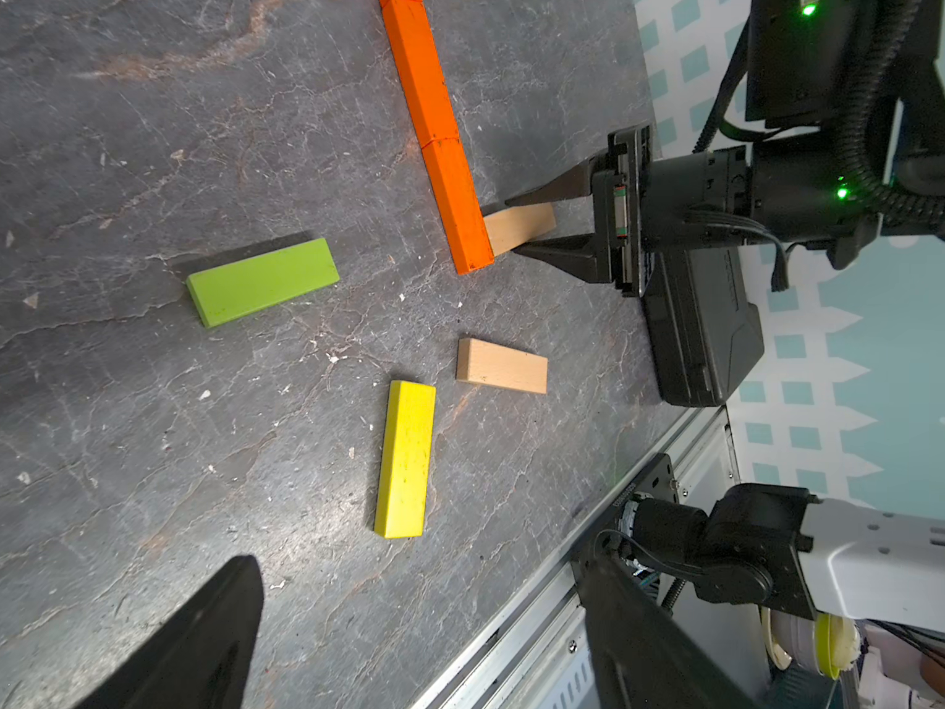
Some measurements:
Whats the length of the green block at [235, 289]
Looks like 7.4 centimeters.

